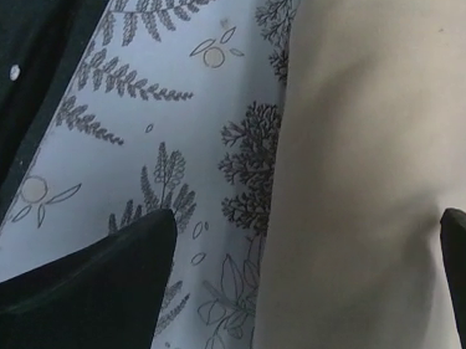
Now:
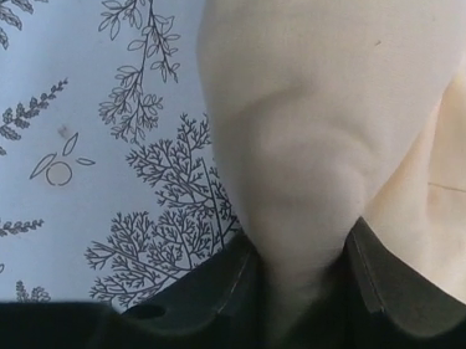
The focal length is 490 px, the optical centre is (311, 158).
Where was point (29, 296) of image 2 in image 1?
[168, 157]
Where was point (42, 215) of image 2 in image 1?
[194, 89]
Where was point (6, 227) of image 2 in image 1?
[162, 93]
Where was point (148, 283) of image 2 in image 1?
[265, 167]
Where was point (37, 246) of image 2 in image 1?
[184, 115]
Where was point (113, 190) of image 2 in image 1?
[254, 81]
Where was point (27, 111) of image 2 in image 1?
out of view
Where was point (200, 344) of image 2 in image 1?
on the gripper
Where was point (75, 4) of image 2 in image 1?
out of view
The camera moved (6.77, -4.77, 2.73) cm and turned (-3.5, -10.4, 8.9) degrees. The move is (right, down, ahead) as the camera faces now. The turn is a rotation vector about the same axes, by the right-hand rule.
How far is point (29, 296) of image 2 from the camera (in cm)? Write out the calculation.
Match in image 1: (168, 157)
Lens distortion: small
With the camera's turn undone = (168, 157) rotated by (3.5, 10.4, -8.9) degrees = (259, 142)
Parallax in x = 259 − 29 = 230 px
Pixels from centre = 259 − 311 = -52 px
Depth = (focal length × move right − pixels from centre × move ahead) ÷ parallax = (490 × 6.77 − (-52) × 2.73) ÷ 230 = (3317.3 − (-141.96)) ÷ 230 = 3459.26 ÷ 230 = 15.0 cm
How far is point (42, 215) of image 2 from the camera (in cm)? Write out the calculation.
Match in image 1: (194, 89)
Lens distortion: small
With the camera's turn undone = (194, 89) rotated by (3.5, 10.4, -8.9) degrees = (273, 72)
Parallax in x = 273 − 42 = 231 px
Pixels from centre = 273 − 311 = -38 px
Depth = (focal length × move right − pixels from centre × move ahead) ÷ parallax = (490 × 6.77 − (-38) × 2.73) ÷ 231 = (3317.3 − (-103.74)) ÷ 231 = 3421.04 ÷ 231 = 14.8 cm
